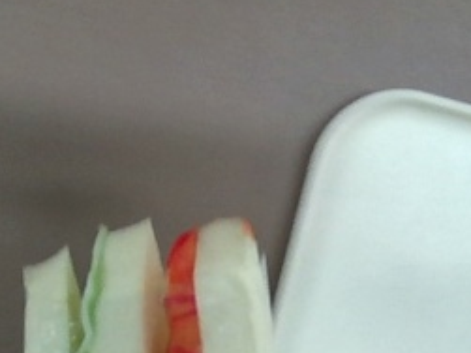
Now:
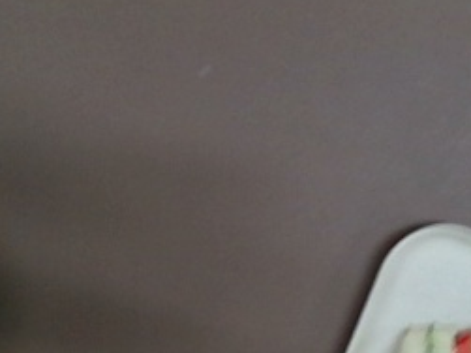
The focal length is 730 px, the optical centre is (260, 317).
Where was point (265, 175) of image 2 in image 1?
[147, 50]
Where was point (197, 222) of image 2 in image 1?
[67, 125]
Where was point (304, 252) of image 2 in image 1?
[214, 151]
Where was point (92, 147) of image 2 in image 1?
out of view
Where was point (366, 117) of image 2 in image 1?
out of view
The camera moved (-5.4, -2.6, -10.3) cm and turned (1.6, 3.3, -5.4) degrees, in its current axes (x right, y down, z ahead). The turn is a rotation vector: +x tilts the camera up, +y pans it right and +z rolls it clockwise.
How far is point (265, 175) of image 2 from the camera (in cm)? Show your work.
In image 1: (147, 50)
Lens distortion: small
Without the rotation = (147, 50) rotated by (-1.6, -3.3, 5.4) degrees = (130, 59)
Shift in x = 130 - 265 = -135 px
Pixels from centre = 130 - 260 = -130 px
Depth = (focal length · move right - pixels from centre · move ahead) / shift = (730 · (-5.4) - (-130) · (-10.3)) / (-135) = (-3942 - 1339) / (-135) = -5281 / (-135) = 39.1 cm
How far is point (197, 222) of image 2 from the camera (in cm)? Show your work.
In image 1: (67, 125)
Lens distortion: small
Without the rotation = (67, 125) rotated by (-1.6, -3.3, 5.4) degrees = (41, 124)
Shift in x = 41 - 197 = -156 px
Pixels from centre = 41 - 260 = -219 px
Depth = (focal length · move right - pixels from centre · move ahead) / shift = (730 · (-5.4) - (-219) · (-10.3)) / (-156) = (-3942 - 2255.7) / (-156) = -6197.7 / (-156) = 39.7 cm
